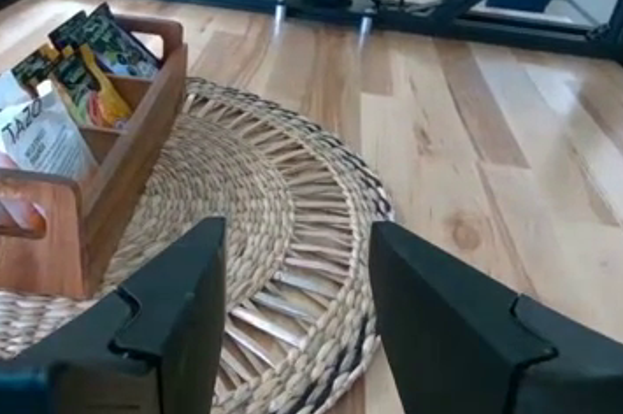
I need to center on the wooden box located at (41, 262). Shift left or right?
Left
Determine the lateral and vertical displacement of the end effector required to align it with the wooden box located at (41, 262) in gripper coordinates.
11.5 centimeters left; 8.7 centimeters down
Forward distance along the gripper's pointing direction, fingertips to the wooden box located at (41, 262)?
14.1 centimeters
